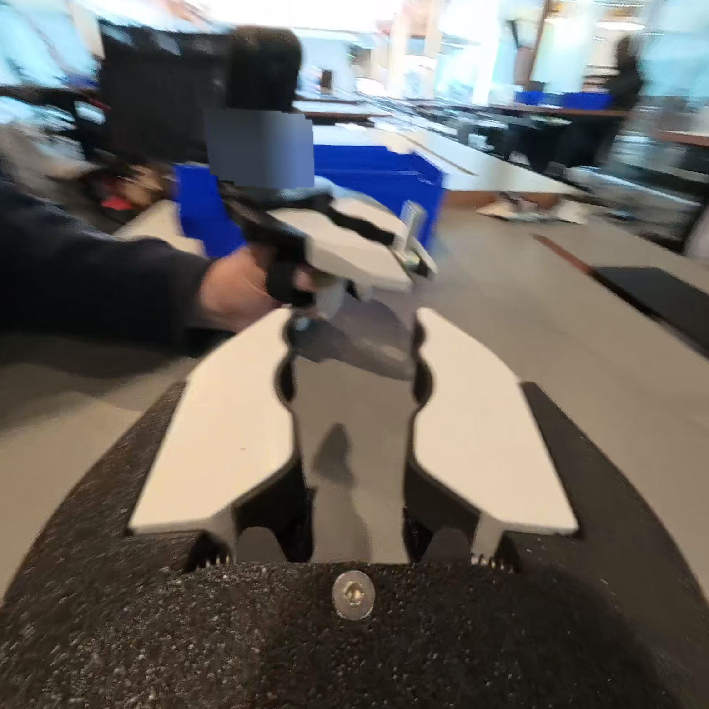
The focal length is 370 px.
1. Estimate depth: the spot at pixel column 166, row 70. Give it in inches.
47.6 in or so.
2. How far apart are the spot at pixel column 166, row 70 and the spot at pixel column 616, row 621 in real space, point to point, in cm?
~166.9 cm
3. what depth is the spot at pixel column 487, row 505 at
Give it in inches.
That's 2.5 in.
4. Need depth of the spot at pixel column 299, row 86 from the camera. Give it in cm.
22.2 cm or so.
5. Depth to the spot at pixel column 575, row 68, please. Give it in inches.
That's 177.1 in.
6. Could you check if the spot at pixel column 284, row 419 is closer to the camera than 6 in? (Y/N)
Y.
